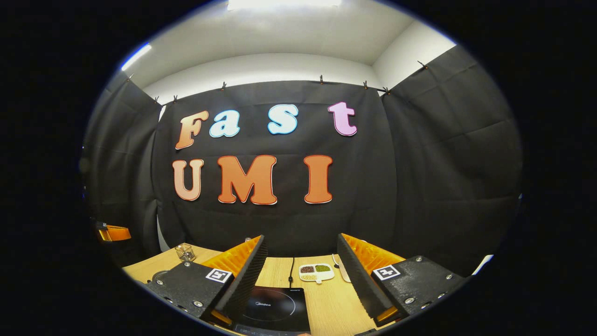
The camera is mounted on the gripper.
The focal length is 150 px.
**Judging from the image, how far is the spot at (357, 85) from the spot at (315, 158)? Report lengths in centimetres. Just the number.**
84.4

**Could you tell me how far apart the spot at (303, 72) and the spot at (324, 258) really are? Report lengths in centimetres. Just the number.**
177.1

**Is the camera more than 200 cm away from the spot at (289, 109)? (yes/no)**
No

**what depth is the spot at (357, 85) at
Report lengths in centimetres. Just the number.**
98.6

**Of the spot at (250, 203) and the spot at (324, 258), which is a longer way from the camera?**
spot at (250, 203)

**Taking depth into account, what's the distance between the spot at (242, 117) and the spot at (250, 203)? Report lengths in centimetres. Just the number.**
61.9

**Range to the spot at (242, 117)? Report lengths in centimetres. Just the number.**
86.8

